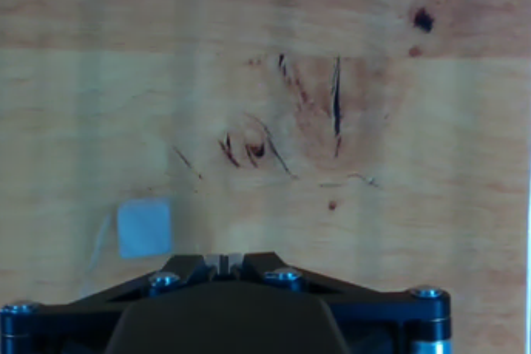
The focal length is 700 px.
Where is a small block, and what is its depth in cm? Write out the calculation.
Location: (142, 214)
Edge pixels: (142, 199), (146, 256)
Size in the image = sqrt((146 - 142)**2 + (256 - 199)**2) = 57 px
Physical size ~ 2.2 cm
Distance = focal length * physical size / size in the image = 700 * 2.2 / 57 = 27.0 cm
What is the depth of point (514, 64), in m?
0.300
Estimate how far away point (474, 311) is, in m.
0.299
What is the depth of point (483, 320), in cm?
29.9
